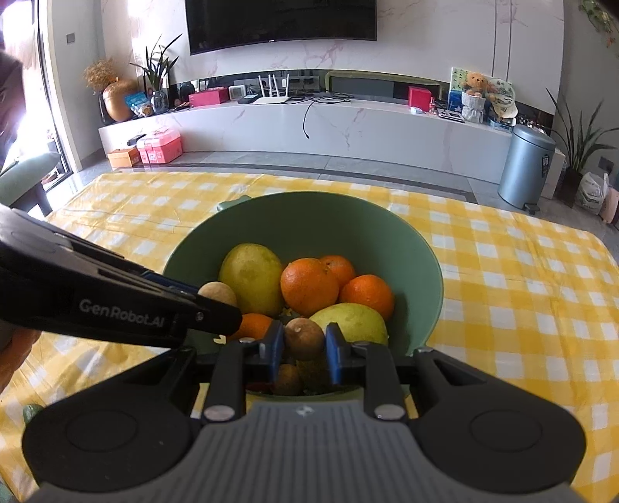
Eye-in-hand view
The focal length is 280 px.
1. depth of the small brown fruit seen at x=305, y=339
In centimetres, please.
13.8 cm or so.
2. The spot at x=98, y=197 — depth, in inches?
Maybe 19.4 in.
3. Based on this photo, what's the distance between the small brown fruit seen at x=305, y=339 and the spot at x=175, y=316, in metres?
Somewhere around 0.065 m.
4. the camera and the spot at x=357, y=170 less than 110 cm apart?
no
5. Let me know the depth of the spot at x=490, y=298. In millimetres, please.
Maybe 262 mm.
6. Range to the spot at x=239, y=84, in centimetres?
About 168.9 cm from the camera.
